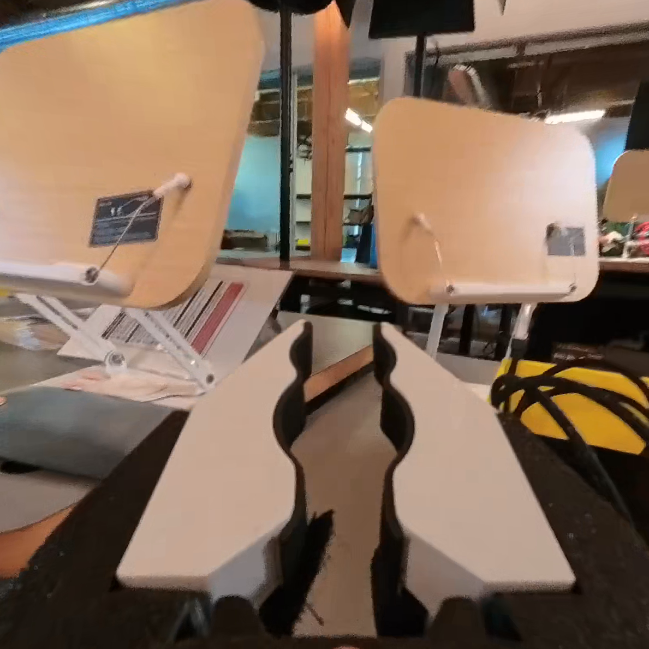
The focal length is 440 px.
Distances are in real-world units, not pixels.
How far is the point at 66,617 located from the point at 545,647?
6.2 cm

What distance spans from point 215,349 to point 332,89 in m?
2.850

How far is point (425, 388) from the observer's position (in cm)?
10.0

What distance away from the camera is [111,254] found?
34.0 cm

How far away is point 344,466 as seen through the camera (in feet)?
1.389

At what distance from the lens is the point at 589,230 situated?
2.015ft

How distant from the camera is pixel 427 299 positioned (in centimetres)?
51.8

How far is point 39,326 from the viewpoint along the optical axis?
0.775 metres

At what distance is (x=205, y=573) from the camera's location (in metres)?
0.061

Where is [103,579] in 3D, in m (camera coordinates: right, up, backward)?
(-0.031, -0.037, -0.061)

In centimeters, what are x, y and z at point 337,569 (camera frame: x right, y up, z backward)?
(1.0, -17.1, -28.7)

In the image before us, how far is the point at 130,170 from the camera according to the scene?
0.355 metres

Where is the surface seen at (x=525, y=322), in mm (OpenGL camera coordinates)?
(283, -3, -606)

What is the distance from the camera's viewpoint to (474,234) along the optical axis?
0.547 m
